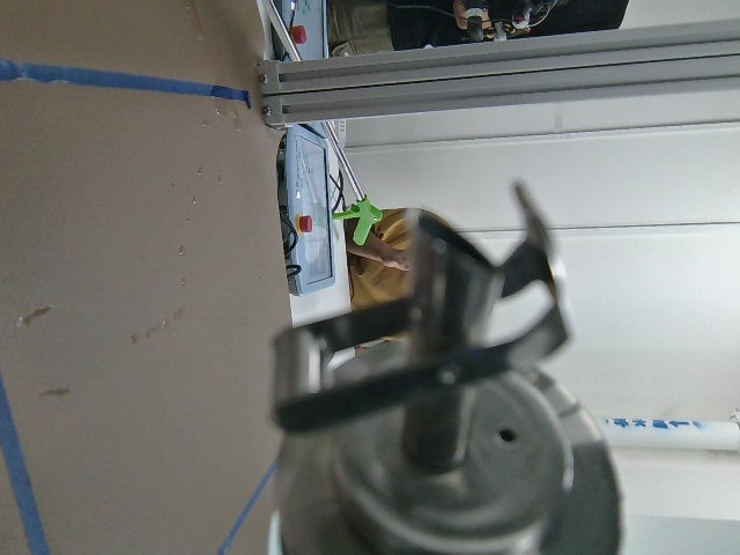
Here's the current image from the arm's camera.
> Need depth of the spot at pixel column 168, row 137 from the camera. Report lengths in mm.
The spot at pixel column 168, row 137 lies at roughly 411 millimeters from the camera.
> I need to know which is nearer the camera, the spot at pixel column 35, row 81 or the spot at pixel column 383, row 74.
Looking at the spot at pixel column 35, row 81 and the spot at pixel column 383, row 74, the camera sits closer to the spot at pixel column 35, row 81.
> Give the depth of the spot at pixel column 78, row 532 relative to the camera. Report lengths in mm.
From the lens, the spot at pixel column 78, row 532 is about 310 millimeters away.
